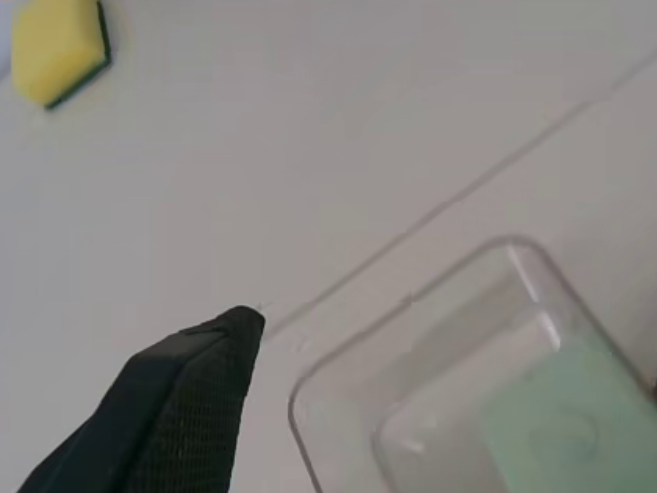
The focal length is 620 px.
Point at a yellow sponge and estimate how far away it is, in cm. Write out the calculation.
Location: (58, 39)
Opposite edges: (13, 77), (102, 8)
Span in the image = √((102 − 13)² + (77 − 8)²) = 113 px
True span ≈ 8.6 cm
Depth = focal length × true span ÷ span in the image = 620 × 8.6 ÷ 113 = 47.2 cm
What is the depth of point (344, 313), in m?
0.275
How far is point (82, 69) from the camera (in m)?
0.464
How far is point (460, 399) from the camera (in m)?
0.235
